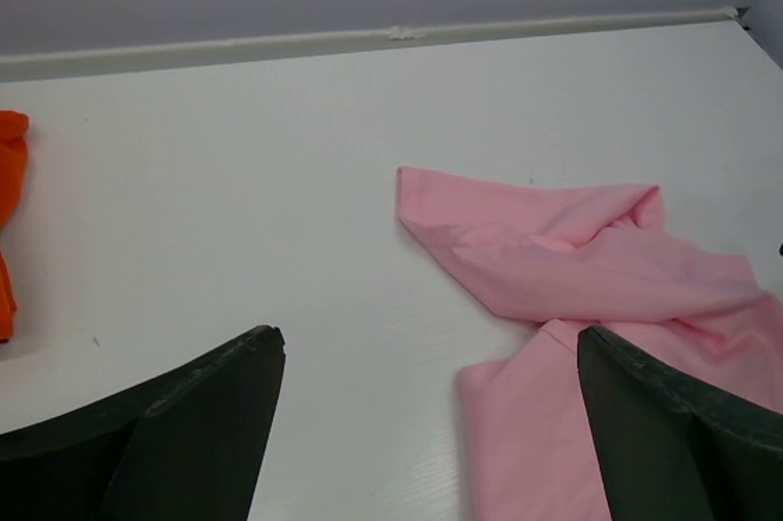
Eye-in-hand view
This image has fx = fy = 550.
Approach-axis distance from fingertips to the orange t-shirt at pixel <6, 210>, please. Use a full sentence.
The orange t-shirt at pixel <6, 210> lies ahead of the gripper tips, along the gripper axis, by 7.1 inches.
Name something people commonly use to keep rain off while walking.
An umbrella.
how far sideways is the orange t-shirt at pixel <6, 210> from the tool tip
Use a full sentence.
Relative to the jaws, the side-to-side position of the orange t-shirt at pixel <6, 210> is 11.4 inches left.
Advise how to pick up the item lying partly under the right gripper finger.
Pinch a raised fold and lift gently.
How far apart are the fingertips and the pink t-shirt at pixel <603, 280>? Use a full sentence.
The straight-line distance between the gripper tips and the pink t-shirt at pixel <603, 280> is 11.9 inches.
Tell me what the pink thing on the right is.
It is a crumpled piece of soft pink fabric, possibly a garment.
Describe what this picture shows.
Two dark gripper fingers reach over a white surface with a rumpled pink cloth on the right and part of an orange cloth at the left edge.
